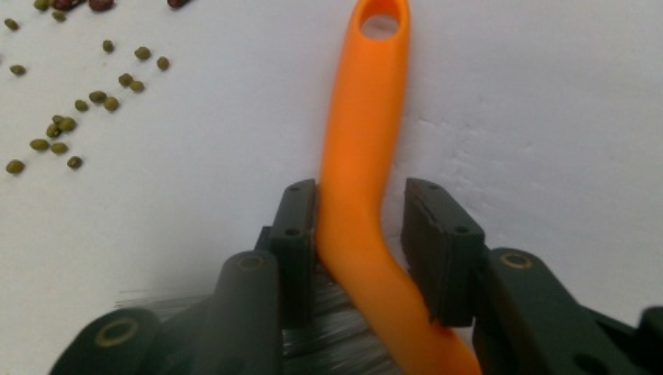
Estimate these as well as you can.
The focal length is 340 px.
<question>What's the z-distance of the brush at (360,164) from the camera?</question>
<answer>8.9 centimeters</answer>
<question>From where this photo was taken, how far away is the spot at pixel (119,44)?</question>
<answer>14.5 centimeters</answer>
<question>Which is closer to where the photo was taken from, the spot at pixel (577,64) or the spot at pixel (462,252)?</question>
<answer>the spot at pixel (462,252)</answer>
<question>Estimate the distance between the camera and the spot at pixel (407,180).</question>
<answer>9.3 centimeters</answer>
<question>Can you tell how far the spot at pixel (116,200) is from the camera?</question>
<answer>11.8 centimeters</answer>
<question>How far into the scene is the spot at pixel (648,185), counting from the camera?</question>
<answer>10.8 centimeters</answer>
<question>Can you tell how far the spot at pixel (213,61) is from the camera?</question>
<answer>13.8 centimeters</answer>
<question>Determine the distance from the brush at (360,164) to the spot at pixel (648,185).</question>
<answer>9.6 centimeters</answer>
